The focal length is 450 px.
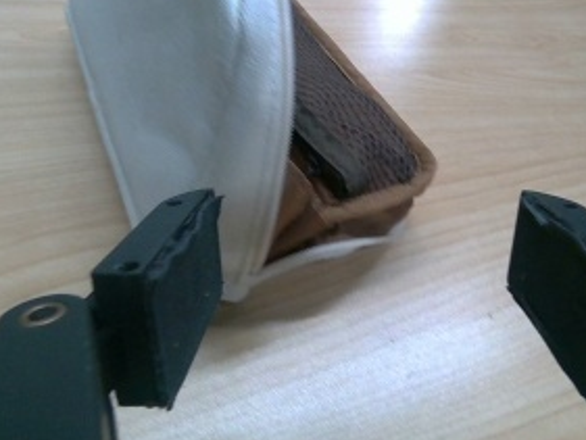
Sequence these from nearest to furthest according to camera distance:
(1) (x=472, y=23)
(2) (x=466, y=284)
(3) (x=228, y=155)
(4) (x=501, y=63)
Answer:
(3) (x=228, y=155), (2) (x=466, y=284), (4) (x=501, y=63), (1) (x=472, y=23)

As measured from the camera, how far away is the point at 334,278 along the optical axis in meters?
0.193

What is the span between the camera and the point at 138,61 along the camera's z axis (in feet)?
0.559

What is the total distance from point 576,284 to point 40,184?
0.671 feet

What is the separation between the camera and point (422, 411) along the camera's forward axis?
15.9 cm

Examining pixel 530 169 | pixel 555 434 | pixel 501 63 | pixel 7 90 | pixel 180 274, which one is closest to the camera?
pixel 180 274

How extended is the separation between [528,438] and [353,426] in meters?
0.066

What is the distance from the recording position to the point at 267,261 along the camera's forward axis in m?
0.164

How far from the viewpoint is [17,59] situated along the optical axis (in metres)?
0.261

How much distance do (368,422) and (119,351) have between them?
0.107 m

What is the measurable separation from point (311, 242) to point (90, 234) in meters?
0.092

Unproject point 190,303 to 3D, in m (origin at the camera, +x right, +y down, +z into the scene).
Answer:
(-0.019, 0.016, 0.089)

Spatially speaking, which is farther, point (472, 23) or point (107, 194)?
point (472, 23)

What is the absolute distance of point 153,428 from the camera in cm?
14.6

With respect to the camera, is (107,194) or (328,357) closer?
(328,357)

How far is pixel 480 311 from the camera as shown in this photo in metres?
0.190

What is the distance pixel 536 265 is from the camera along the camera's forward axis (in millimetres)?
90

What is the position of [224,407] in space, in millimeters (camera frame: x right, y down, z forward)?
(-23, 63, 153)

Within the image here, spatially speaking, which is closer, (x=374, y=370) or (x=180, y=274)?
(x=180, y=274)

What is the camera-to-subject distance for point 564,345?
0.082m

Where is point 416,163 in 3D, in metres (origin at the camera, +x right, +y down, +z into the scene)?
(0.052, -0.024, 0.186)

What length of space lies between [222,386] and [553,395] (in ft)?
0.421

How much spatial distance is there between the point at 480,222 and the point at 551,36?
29.9 cm
